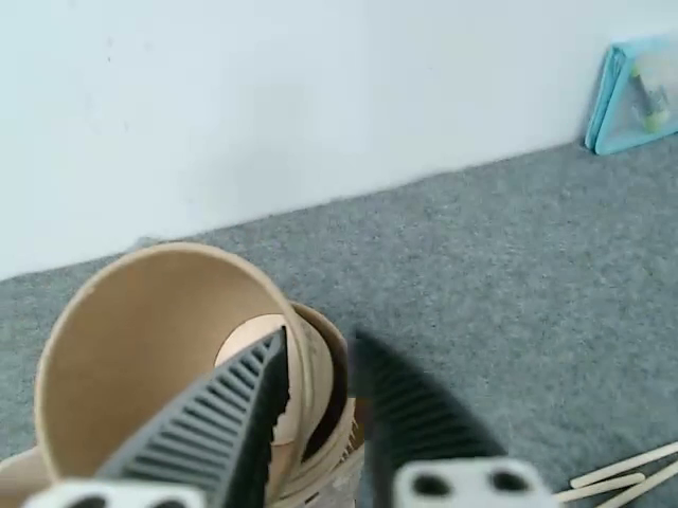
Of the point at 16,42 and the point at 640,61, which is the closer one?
the point at 16,42

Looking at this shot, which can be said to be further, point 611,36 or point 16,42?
point 611,36

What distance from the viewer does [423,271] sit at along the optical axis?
1.170 ft

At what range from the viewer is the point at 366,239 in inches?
14.42

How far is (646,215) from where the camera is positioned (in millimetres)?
396

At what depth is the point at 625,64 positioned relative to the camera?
410 mm

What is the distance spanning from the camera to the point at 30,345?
0.359 meters

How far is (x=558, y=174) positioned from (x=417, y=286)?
0.549 ft

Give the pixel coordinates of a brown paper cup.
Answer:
(139,350)

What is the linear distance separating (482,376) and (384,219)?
0.134 metres

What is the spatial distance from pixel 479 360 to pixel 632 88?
29.4 centimetres

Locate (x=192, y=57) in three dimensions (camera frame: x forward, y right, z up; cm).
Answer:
(33.5, -9.4, 13.3)

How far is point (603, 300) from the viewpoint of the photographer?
0.358 metres

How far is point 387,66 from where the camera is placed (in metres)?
0.375

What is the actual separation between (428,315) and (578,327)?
4.29 inches

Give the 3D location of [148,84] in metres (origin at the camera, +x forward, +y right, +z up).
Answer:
(0.338, -0.126, 0.116)

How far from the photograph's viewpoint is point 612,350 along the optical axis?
13.43 inches
